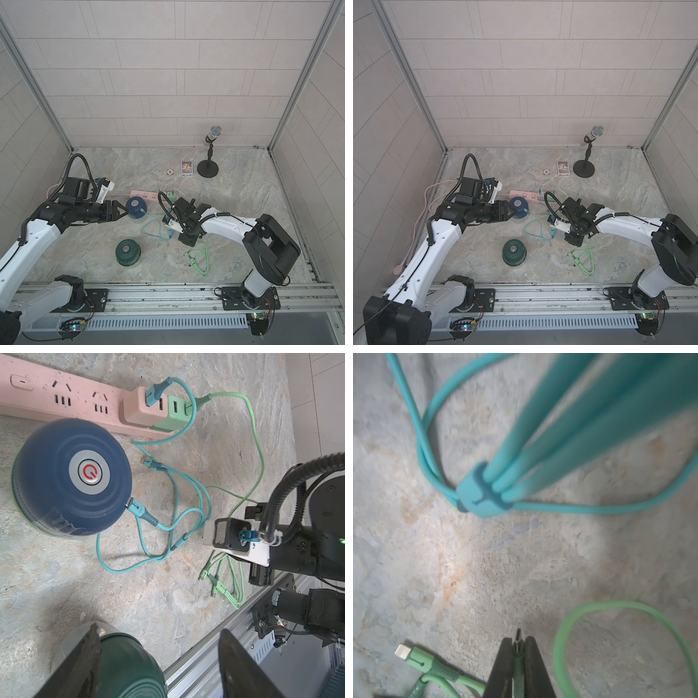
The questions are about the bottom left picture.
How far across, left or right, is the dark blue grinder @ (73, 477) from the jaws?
Left by 2.3 inches
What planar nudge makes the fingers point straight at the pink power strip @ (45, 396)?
Left by 4.4 inches, then up by 3.4 inches
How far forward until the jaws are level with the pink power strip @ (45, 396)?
7.0 inches
